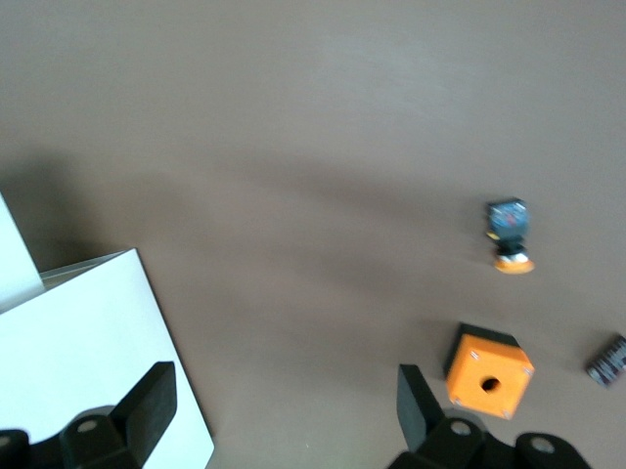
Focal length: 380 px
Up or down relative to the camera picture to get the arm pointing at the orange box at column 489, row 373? down
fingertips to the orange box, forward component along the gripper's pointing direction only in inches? 10.1 in
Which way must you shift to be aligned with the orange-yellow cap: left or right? right
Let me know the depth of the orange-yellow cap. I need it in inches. 16.8 in
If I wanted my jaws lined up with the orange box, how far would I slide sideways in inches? right 8.5 in
